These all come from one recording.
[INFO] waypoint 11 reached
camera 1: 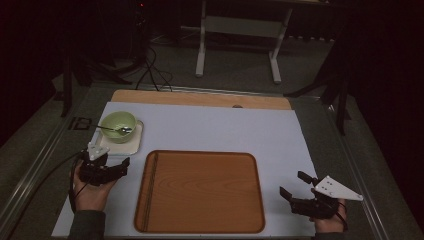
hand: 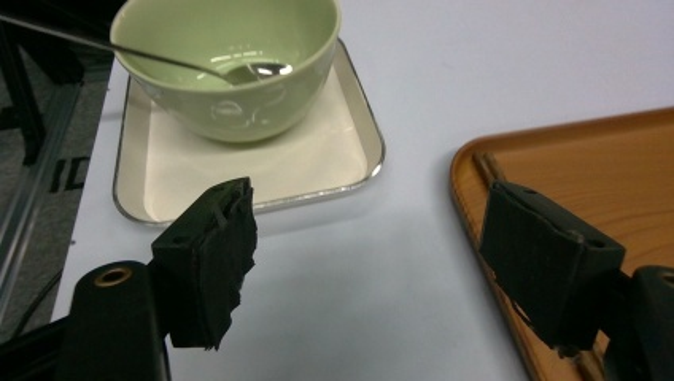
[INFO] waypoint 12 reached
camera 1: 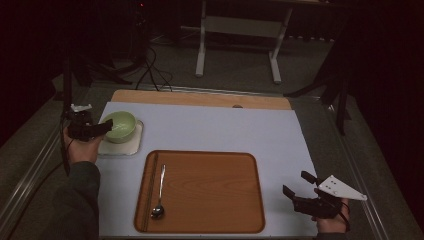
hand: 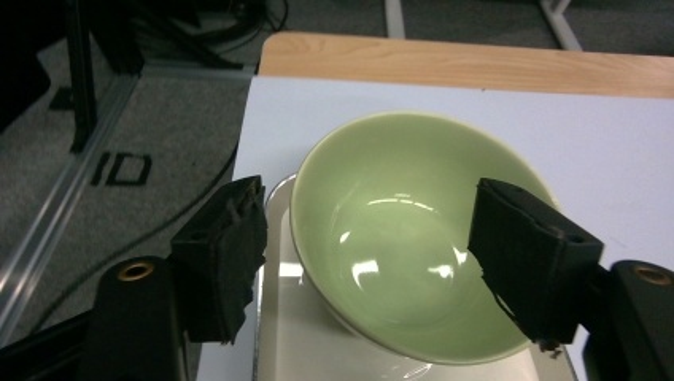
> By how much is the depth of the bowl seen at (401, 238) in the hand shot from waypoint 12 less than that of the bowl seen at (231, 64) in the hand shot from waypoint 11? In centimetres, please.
3.4 cm
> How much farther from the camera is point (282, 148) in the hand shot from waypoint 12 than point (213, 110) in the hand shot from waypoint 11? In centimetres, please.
7.9 cm
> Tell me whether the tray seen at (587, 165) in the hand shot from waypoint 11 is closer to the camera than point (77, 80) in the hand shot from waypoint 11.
yes
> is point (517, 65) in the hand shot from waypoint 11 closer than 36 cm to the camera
yes
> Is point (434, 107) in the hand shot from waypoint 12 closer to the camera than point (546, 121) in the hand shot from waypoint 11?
no
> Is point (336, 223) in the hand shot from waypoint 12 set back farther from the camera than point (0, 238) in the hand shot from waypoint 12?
no
